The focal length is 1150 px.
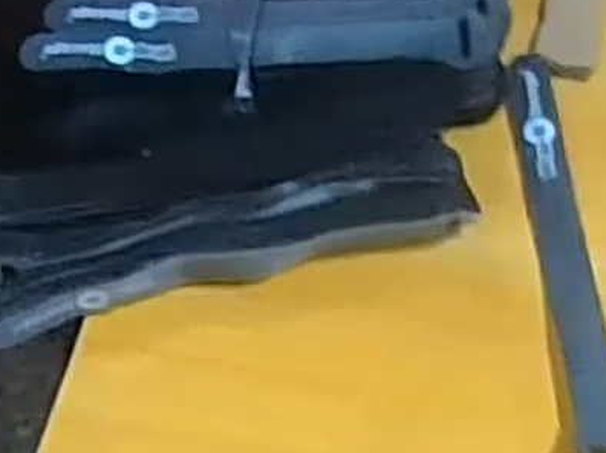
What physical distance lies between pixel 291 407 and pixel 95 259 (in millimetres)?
95

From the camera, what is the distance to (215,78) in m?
0.499

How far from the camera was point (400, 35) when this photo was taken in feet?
1.617

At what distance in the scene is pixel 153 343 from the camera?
455 millimetres

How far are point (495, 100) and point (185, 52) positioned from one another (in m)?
0.138

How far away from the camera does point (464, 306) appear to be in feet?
1.537

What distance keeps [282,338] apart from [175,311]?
0.044 metres

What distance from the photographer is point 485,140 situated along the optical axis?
516 mm

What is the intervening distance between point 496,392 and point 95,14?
9.41 inches

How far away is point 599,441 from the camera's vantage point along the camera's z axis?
42.9cm

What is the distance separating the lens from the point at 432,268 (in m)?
0.479

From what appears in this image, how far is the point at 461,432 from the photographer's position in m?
0.438

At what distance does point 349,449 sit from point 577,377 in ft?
0.295

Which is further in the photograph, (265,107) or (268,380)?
(265,107)

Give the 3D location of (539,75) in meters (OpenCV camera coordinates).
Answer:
(0.108, -0.069, 0.529)

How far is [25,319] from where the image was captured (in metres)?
0.450

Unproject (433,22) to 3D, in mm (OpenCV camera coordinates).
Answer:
(57, -88, 494)

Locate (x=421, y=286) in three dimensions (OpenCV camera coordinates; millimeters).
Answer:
(48, 24, 474)
